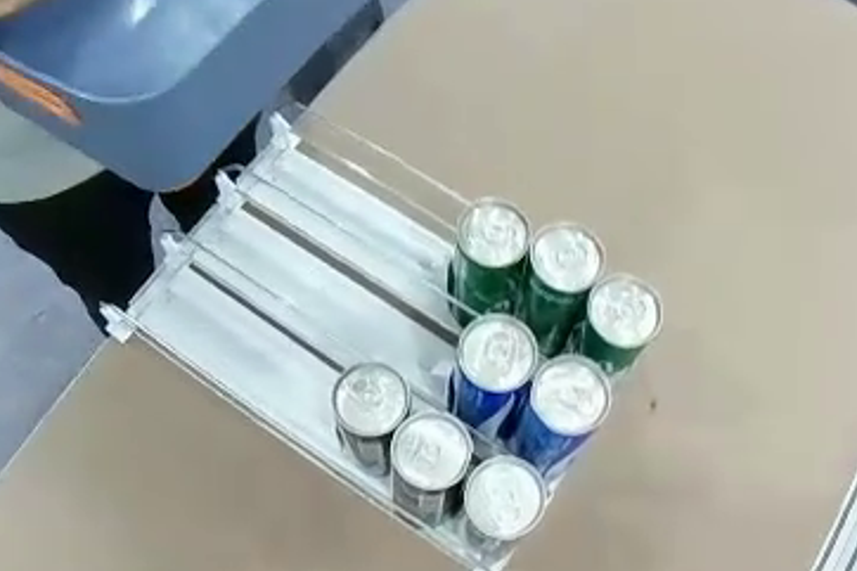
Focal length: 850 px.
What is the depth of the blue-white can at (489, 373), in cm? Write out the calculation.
Physical size: about 5.0 cm
Opposite edges: (454, 364), (530, 385)
Size in the image = sqrt((530 - 454)^2 + (385 - 364)^2) = 79 px
Distance = focal length * physical size / size in the image = 850 * 5.0 / 79 = 53.8 cm
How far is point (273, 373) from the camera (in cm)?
68.1
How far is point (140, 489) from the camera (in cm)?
65.3
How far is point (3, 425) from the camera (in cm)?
157.5
